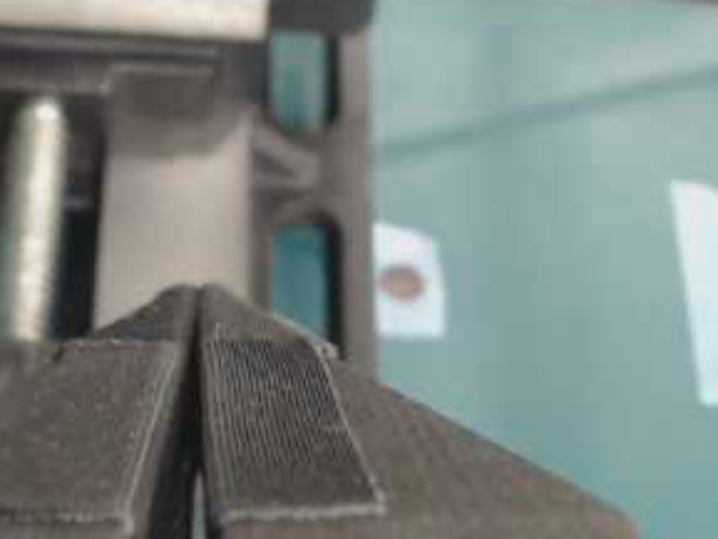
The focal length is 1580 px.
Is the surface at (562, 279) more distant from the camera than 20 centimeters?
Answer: yes
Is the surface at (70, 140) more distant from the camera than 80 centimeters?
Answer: no
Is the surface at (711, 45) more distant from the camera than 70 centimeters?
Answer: no
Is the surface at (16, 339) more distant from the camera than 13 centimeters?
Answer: yes
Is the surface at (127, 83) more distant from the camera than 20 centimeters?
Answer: yes
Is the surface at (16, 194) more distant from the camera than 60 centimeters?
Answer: no
